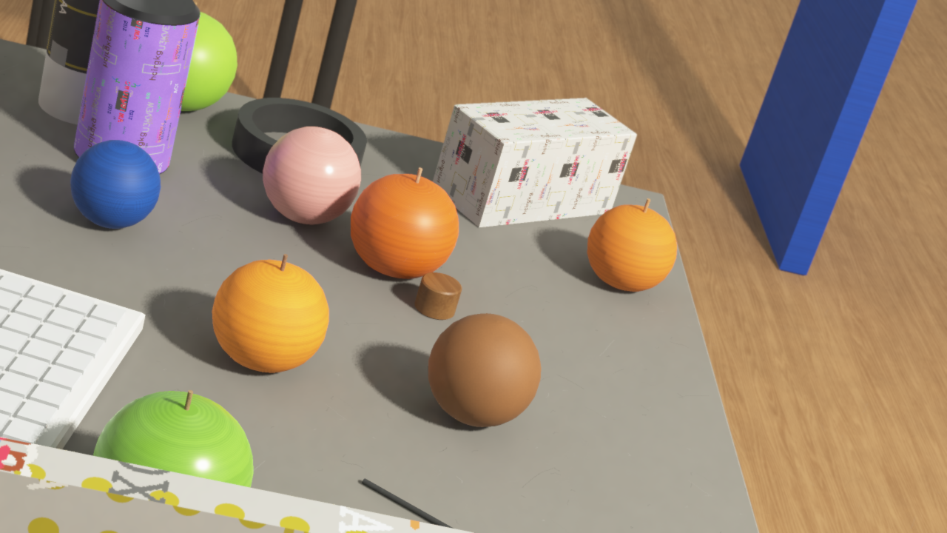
Relative to the camera, the box at (533, 161) sits at a depth of 127.4 centimeters.
The distance between the lens and the cylinder at (438, 296) is 113.2 centimeters.
As the crow flies, the cylinder at (438, 296) to the can at (137, 75) is 24.7 centimeters.
Relative to the camera, the ball at (311, 175) sits at a depth of 116.8 centimeters.
In camera coordinates, the can at (137, 75) has a depth of 115.6 centimeters.
The spot at pixel (825, 39) lies at a distance from the ball at (311, 175) of about 190.3 centimeters.
The camera's distance to the spot at pixel (227, 348) comes out to 101.0 centimeters.
